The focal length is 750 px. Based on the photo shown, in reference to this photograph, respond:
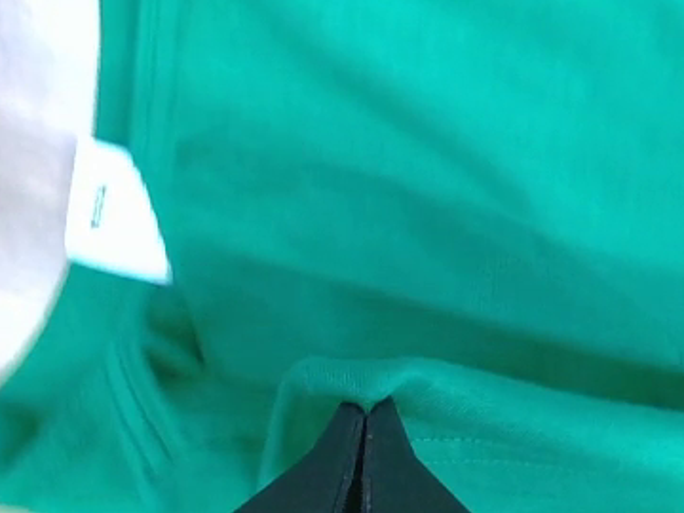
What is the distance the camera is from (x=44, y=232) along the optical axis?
219mm

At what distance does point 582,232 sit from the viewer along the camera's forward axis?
230 millimetres

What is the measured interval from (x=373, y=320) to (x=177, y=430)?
0.068 m

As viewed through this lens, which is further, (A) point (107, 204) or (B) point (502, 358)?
(B) point (502, 358)

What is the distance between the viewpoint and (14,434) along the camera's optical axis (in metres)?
0.226

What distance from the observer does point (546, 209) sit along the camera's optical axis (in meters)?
0.228

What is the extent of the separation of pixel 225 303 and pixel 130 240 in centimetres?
3.2

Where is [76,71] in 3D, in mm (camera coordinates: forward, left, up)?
(213, 72, 50)

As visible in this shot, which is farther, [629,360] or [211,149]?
[629,360]

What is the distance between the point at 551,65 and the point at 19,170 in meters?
0.155

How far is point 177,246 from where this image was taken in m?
0.219

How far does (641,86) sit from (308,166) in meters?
0.104

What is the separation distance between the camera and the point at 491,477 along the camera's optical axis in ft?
0.767

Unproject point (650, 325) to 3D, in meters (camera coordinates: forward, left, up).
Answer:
(0.241, -0.103, -0.023)

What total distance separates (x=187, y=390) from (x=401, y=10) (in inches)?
5.02

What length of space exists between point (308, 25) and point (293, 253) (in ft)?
0.209

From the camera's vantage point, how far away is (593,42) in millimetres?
222

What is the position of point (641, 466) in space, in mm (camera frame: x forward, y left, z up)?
(218, -92, -65)

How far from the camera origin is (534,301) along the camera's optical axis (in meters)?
0.235

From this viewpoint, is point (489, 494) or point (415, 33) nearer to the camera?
point (415, 33)

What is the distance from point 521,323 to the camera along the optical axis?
23.6cm
